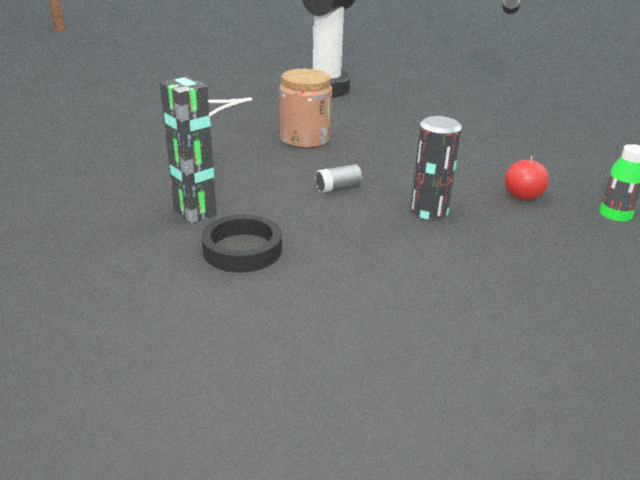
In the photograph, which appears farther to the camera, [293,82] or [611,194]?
[293,82]

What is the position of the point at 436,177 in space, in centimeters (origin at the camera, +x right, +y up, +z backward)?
(15.3, 8.2, -80.1)

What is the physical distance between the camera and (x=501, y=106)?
1252 millimetres

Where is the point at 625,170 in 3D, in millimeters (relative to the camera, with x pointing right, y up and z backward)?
(411, 94, -822)

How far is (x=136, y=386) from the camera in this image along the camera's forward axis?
563 mm

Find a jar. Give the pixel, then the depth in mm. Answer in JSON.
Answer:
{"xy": [305, 108], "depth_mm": 996}

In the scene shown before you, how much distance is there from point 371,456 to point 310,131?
0.63 meters

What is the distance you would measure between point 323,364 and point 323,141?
0.53 m

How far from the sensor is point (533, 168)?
868 millimetres

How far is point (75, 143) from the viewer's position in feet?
3.39

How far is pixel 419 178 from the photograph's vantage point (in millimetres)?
815

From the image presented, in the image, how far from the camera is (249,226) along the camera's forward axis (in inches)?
31.06

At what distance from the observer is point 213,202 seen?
2.700 ft

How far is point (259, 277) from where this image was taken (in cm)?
71.5

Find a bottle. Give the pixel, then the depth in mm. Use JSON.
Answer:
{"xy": [623, 186], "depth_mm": 830}

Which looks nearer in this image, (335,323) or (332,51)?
(335,323)

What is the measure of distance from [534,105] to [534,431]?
89.5 cm

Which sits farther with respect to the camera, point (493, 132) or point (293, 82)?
point (493, 132)

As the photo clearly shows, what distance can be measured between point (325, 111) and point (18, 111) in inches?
23.43
